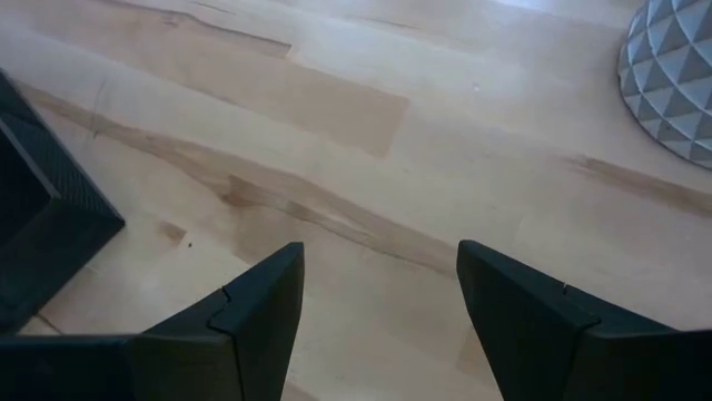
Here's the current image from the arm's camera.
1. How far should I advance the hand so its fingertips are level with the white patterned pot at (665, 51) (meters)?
0.084
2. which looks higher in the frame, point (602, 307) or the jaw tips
the jaw tips
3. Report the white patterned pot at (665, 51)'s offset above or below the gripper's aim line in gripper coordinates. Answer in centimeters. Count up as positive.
+6.1
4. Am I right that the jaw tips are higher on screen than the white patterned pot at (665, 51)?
no
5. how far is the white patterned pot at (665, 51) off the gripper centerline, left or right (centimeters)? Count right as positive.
+13.3
